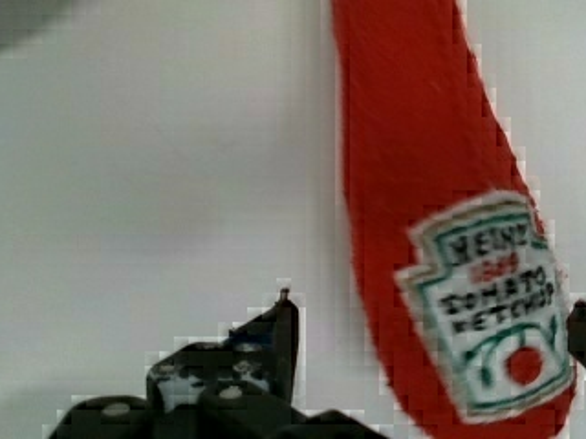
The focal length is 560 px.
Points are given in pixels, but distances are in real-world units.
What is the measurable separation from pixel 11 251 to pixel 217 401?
0.145 meters

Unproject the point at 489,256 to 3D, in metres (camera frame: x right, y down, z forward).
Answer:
(0.063, 0.012, 0.178)

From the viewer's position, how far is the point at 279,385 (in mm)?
115

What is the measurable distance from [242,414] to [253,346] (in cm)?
3.1

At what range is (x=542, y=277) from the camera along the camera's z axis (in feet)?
0.579

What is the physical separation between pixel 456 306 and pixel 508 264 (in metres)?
0.021

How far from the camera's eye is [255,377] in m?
0.110

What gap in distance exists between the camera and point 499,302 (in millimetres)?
178

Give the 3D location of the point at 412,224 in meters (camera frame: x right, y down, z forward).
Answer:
(0.040, 0.002, 0.185)

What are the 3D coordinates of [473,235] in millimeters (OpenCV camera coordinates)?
(58, 5, 179)

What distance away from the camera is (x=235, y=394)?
0.101m

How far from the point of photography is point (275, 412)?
9.6 cm

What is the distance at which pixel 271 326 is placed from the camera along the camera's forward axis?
13.6 cm

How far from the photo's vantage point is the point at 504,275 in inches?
6.99

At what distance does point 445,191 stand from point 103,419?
0.415ft

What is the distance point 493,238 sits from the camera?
0.178m
